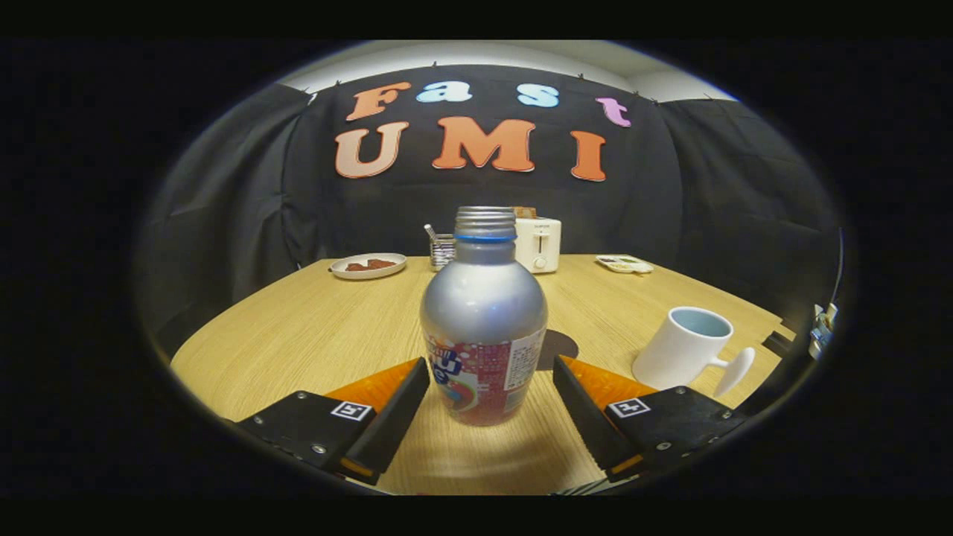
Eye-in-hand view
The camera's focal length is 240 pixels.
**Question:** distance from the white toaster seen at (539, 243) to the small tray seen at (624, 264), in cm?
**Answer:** about 26.6 cm

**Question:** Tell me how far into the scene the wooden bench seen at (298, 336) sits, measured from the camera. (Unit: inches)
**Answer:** about 10.1 in

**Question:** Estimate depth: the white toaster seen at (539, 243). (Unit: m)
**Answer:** about 0.543 m

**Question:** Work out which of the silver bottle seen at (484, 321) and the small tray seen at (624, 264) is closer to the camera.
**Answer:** the silver bottle

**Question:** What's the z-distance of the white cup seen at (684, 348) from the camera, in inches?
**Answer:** about 5.1 in

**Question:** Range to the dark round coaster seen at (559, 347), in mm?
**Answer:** about 250 mm

